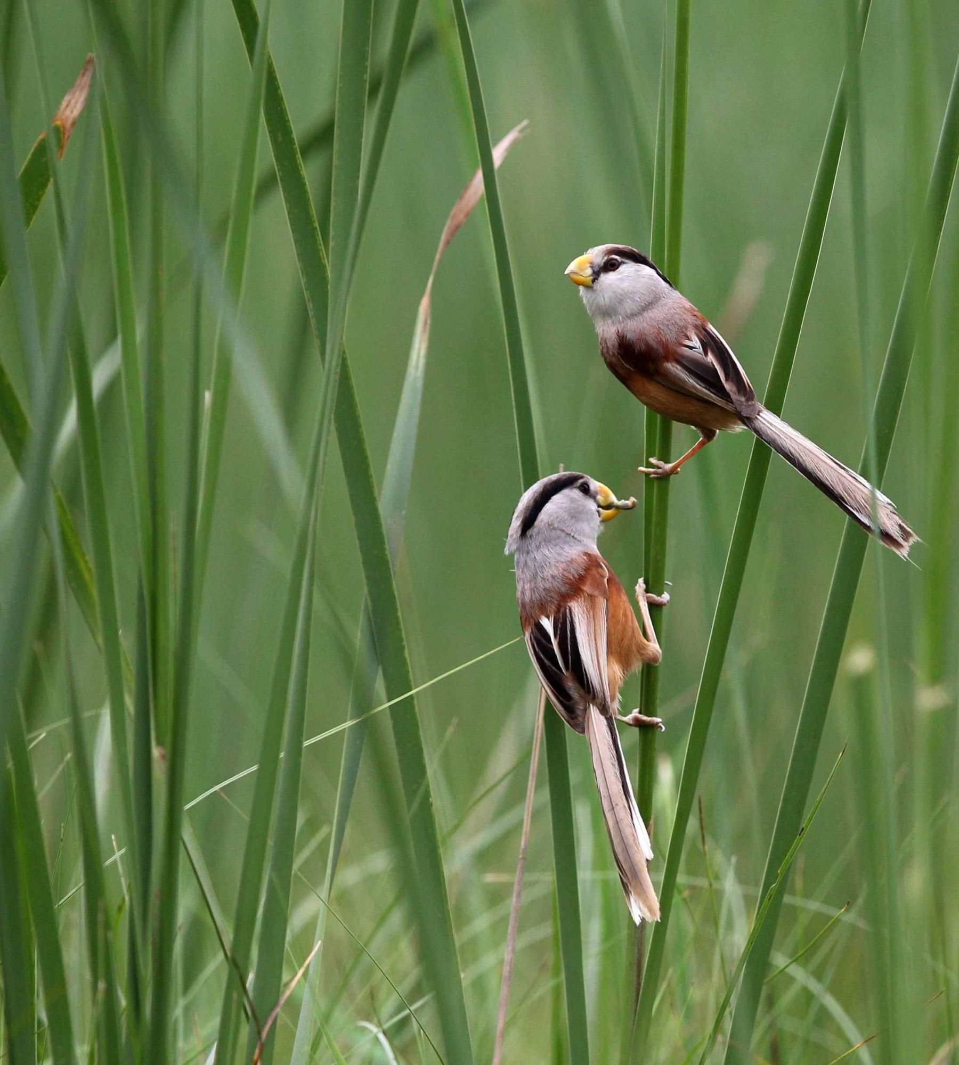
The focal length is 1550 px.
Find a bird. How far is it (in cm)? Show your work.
Location: (586, 647)
Edges: (551, 478), (643, 919)
Span in pixels = sqrt((643 - 551)^2 + (919 - 478)^2) = 450 px
Physical span: about 16.5 cm
Depth = focal length * physical span / span in pixels = 1550 * 16.5 / 450 = 56.8 cm
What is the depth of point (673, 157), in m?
0.479
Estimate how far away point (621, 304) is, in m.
0.626
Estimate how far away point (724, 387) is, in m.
0.585
